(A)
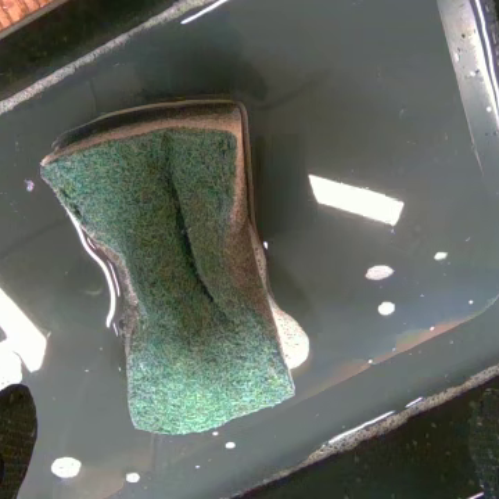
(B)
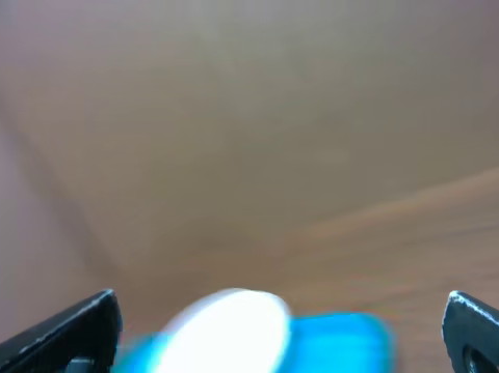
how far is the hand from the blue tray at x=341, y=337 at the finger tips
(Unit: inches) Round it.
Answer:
13 inches.
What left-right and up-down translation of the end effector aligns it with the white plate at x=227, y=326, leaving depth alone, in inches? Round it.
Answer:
3 inches left, then 12 inches down.
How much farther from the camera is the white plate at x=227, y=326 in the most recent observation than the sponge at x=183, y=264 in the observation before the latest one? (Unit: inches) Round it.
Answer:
14 inches.
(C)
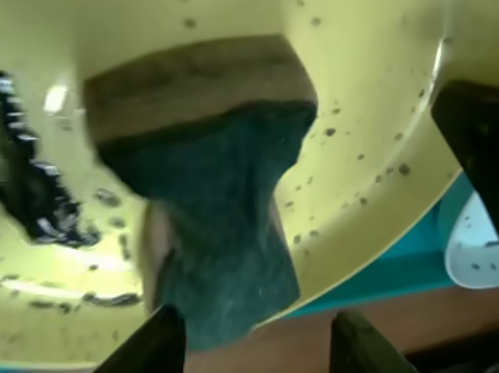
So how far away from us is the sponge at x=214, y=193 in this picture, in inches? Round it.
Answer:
4 inches.
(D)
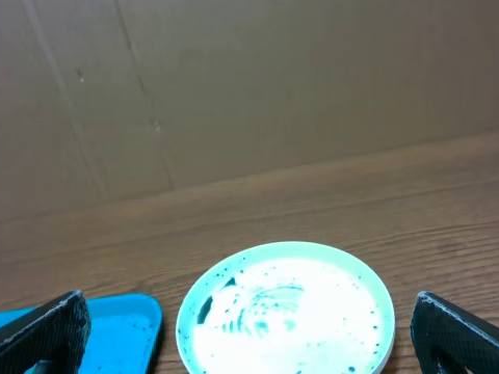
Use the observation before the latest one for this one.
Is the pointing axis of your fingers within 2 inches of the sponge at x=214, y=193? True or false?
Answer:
True.
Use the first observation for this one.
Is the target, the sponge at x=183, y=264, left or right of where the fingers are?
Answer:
Left.
